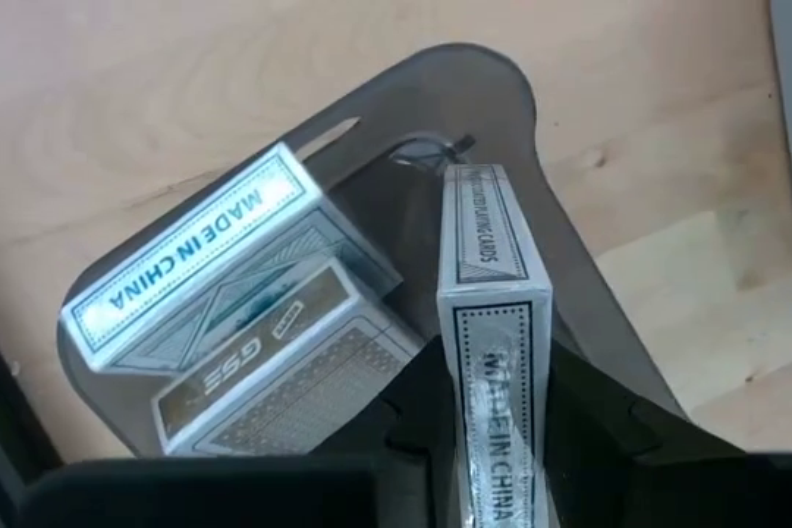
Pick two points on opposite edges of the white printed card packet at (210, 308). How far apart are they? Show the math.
Physical span ≈ 6.3 cm
Endpoints: (127, 373), (339, 211)
Span in pixels = √((339 - 127)² + (373 - 211)²) = 267 px
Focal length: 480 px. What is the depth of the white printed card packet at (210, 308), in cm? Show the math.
Distance = focal length × physical span / span in pixels = 480 × 6.3 / 267 = 11.3 cm
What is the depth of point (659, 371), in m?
0.230
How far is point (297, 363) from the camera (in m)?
0.122
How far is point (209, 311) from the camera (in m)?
0.113
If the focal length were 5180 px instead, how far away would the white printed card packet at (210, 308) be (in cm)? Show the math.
Distance = focal length × physical span / span in pixels = 5180 × 6.3 / 267 = 122.2 cm
